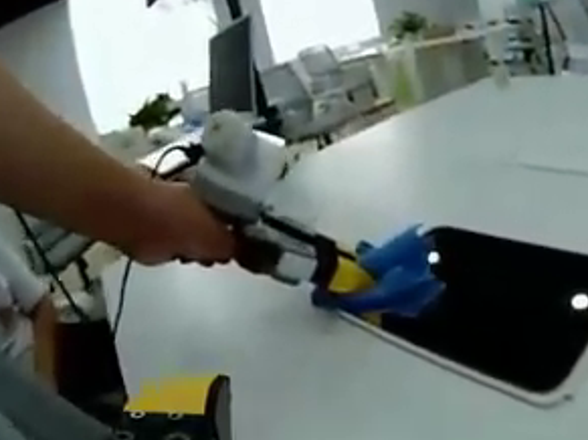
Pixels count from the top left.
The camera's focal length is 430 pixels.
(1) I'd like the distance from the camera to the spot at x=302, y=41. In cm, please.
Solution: 495.4 cm
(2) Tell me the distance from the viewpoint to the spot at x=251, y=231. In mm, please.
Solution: 358 mm
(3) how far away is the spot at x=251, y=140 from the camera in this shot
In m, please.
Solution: 0.341 m
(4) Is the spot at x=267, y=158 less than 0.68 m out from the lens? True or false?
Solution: true
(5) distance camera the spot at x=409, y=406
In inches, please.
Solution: 10.5 in
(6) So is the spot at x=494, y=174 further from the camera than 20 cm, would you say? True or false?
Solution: true
